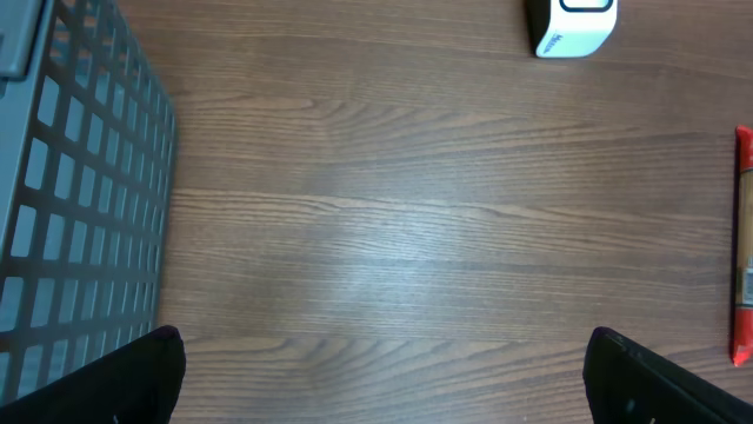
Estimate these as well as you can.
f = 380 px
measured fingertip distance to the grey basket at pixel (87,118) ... 26.0 centimetres
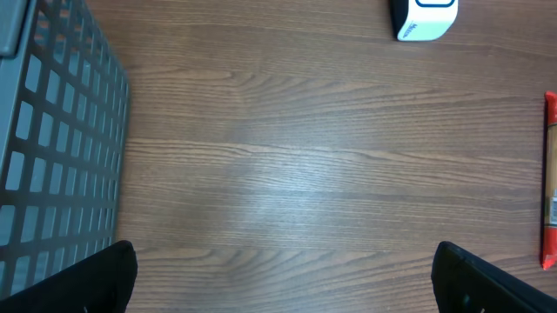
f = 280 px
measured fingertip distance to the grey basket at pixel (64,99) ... 25.7 centimetres
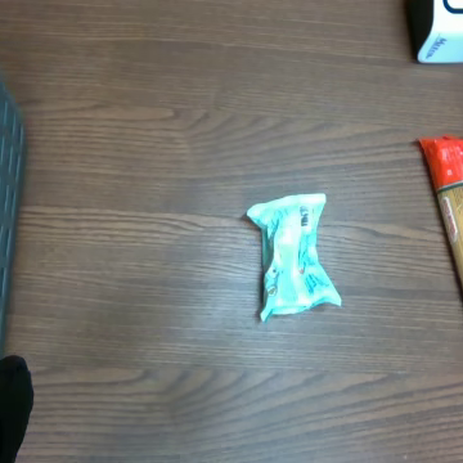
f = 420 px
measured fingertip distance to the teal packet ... 33.4 centimetres
